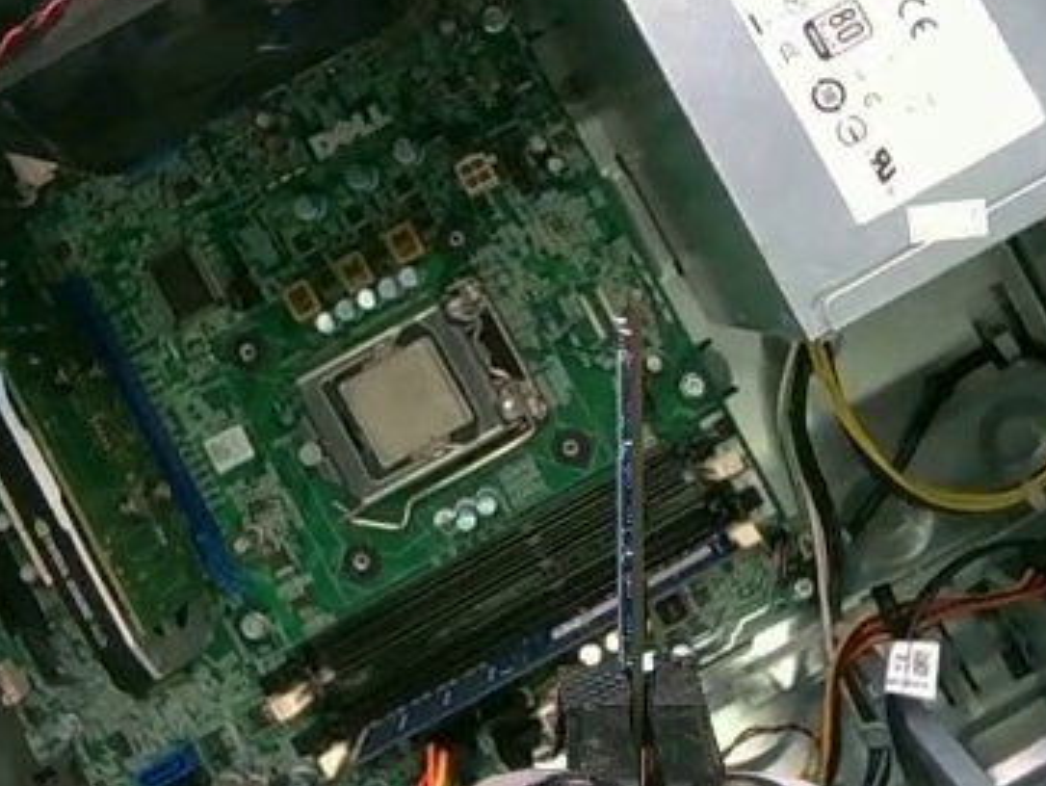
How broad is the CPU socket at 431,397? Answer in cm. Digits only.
6.7
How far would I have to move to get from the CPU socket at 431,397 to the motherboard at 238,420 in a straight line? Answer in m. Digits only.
0.062
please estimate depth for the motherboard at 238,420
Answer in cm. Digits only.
36.0
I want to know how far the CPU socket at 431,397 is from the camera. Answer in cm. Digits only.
35.5
